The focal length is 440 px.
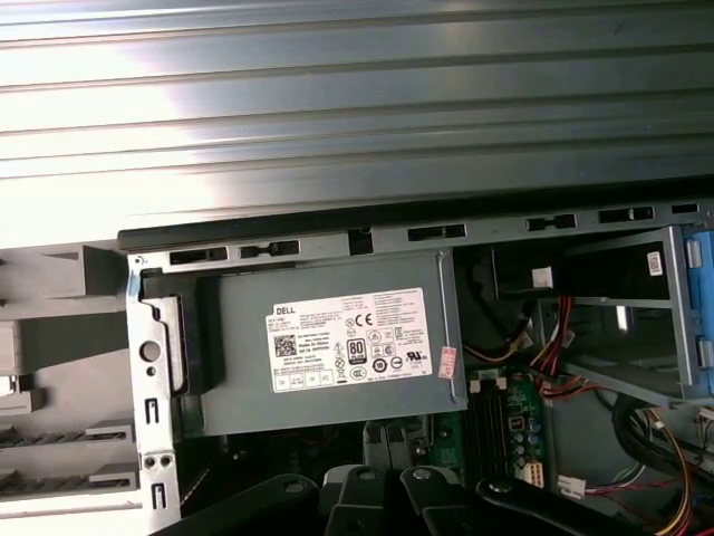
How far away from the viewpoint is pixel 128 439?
339 mm

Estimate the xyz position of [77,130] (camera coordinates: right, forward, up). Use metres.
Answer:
(-0.242, 0.378, 0.125)

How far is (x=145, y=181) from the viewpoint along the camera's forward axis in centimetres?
37.6

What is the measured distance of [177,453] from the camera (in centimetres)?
20.2

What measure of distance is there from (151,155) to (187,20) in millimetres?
123

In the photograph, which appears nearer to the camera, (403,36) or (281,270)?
(281,270)

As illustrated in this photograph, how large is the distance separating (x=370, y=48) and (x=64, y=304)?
1.112 feet

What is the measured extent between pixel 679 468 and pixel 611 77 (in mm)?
318

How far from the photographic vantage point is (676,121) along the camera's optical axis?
15.04 inches

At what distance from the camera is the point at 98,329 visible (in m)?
0.31

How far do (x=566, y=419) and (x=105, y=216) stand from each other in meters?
0.42

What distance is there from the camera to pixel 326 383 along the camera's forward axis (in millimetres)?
213

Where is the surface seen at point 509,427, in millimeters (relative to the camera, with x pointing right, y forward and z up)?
(120, 347, -121)

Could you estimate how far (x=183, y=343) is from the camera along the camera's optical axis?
0.659 ft

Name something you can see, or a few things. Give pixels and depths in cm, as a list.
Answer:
- power supply (336, 347): 21.3 cm

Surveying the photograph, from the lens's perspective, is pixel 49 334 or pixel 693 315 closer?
pixel 693 315

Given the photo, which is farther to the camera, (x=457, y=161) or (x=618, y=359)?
(x=457, y=161)

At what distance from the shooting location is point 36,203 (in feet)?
1.23
